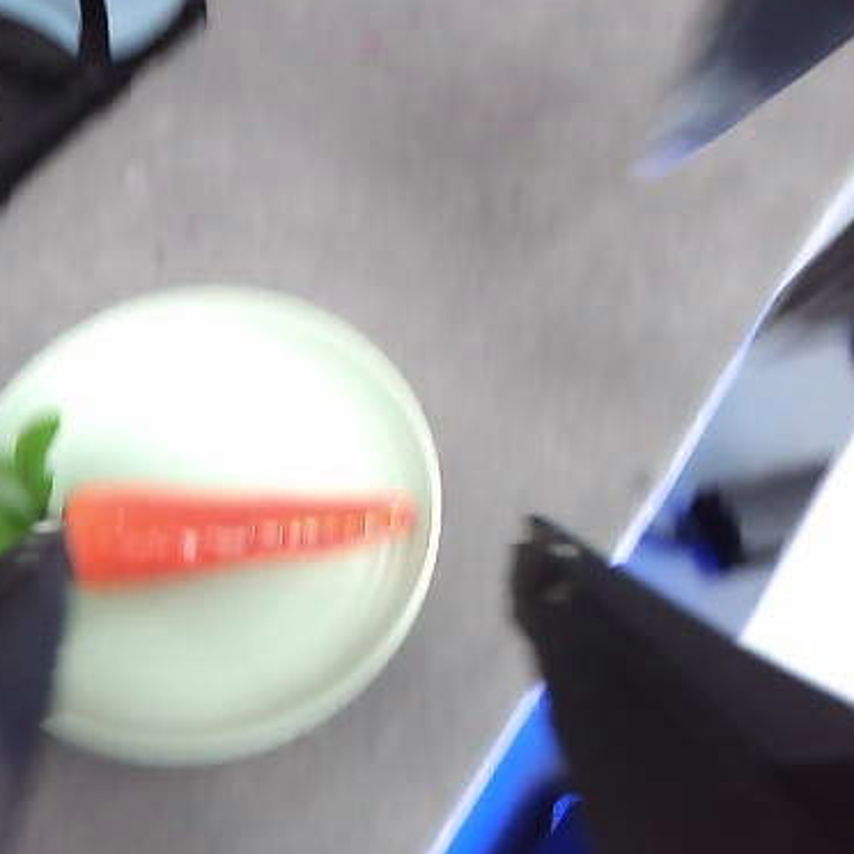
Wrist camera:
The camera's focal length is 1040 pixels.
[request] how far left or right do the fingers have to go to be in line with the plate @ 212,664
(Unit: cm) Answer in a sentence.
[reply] Centering the tool tip on the plate @ 212,664 calls for a sideways translation of 3.3cm to the left.
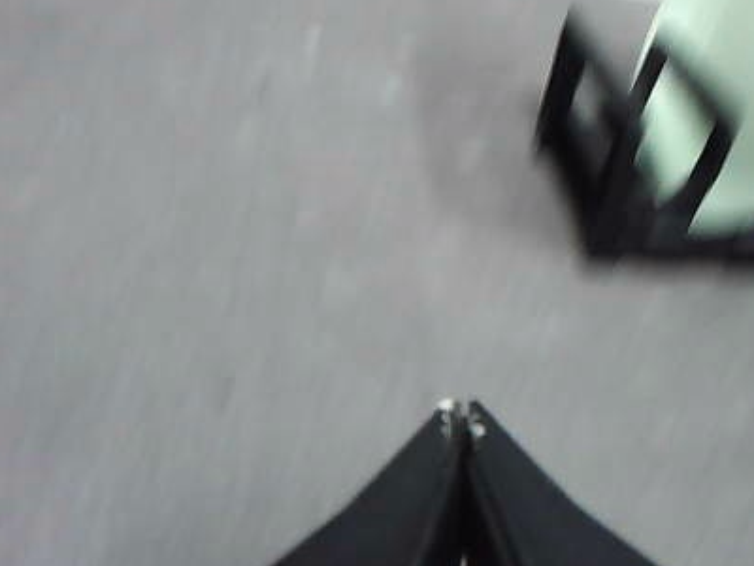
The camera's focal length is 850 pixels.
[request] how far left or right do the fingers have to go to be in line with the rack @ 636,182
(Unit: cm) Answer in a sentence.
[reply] Centering the tool tip on the rack @ 636,182 calls for a sideways translation of 8.3cm to the right.
